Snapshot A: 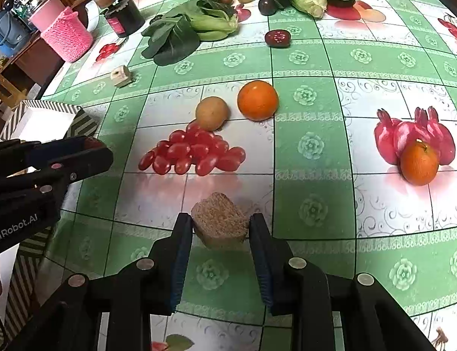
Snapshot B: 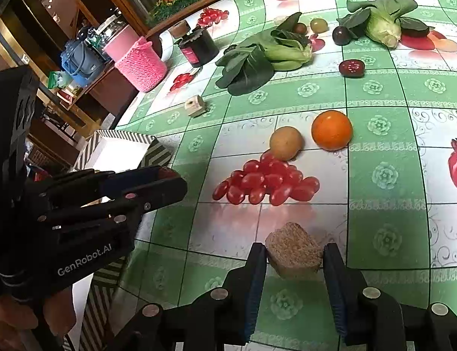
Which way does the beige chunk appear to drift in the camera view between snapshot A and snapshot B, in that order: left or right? right
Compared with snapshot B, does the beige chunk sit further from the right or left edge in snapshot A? right
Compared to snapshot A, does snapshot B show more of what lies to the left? yes
